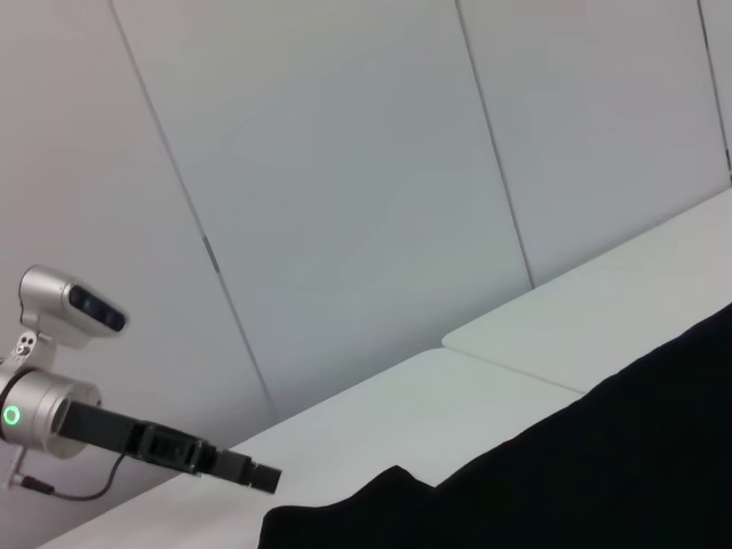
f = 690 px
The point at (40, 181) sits 74 centimeters from the camera.
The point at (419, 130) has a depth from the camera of 88 centimeters.
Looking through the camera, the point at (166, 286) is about 80 centimeters away.
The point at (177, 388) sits 83 centimeters from the camera.
